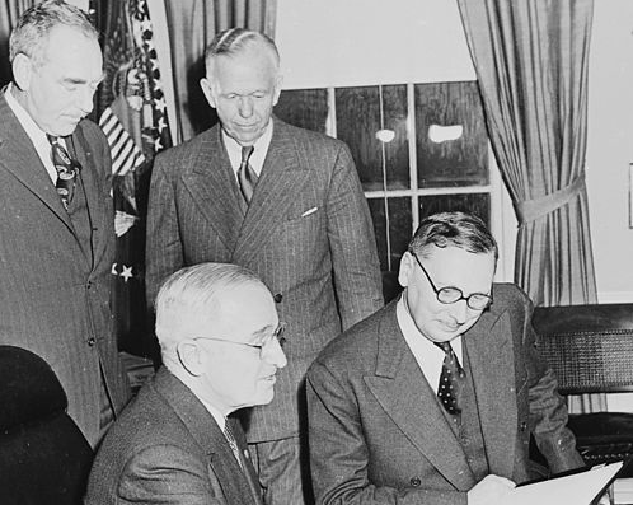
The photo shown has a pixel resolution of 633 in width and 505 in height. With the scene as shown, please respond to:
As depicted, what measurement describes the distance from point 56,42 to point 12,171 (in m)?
0.35

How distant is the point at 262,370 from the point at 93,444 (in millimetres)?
1104

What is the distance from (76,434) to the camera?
215 centimetres

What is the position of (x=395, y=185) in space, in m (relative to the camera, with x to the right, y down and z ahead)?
(0.35, -0.30, 4.72)

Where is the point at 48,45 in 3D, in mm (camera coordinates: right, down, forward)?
(-679, -525, 2664)

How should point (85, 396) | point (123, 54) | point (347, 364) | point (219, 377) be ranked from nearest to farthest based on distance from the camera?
point (219, 377), point (347, 364), point (85, 396), point (123, 54)

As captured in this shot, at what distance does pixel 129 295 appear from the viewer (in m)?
4.62

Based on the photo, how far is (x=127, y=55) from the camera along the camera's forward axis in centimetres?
453

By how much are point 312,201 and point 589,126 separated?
1974 mm

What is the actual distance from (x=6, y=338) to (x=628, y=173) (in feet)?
9.68

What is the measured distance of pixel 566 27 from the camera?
4589 millimetres

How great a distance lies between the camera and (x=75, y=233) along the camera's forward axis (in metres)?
2.84

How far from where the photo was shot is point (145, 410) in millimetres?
1859

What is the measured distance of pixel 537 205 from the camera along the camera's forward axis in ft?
15.3

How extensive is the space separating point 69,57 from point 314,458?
1190mm

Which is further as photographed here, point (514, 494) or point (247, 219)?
point (247, 219)

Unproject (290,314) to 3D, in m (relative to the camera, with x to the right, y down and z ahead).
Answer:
(-0.08, 0.19, 3.15)

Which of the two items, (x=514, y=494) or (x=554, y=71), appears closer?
(x=514, y=494)

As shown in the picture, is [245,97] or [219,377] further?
[245,97]

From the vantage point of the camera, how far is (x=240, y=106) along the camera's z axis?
3.04 meters

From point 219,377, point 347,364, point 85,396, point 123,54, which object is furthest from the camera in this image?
point 123,54

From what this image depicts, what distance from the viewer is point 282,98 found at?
15.5 feet

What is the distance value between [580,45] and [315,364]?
2.70 meters
